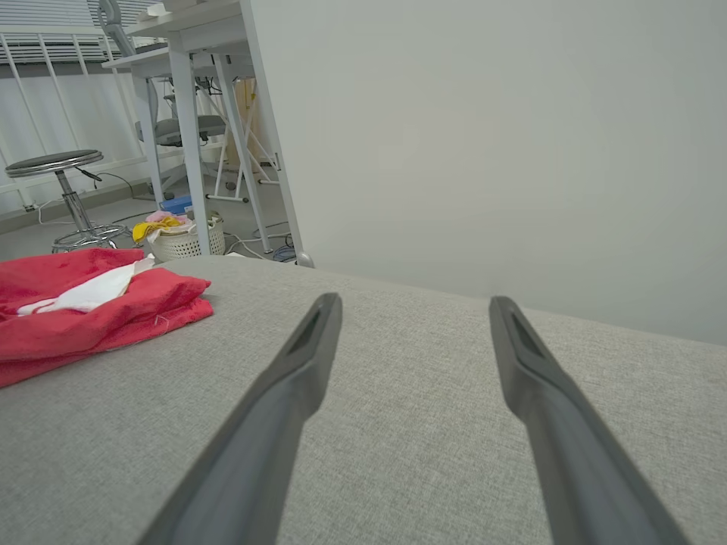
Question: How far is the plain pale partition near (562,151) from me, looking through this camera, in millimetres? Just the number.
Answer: 435

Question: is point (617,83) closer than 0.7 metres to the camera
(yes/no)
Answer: Yes.

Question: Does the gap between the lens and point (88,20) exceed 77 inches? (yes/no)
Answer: Yes.

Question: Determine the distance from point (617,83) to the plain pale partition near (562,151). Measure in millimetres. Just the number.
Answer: 90

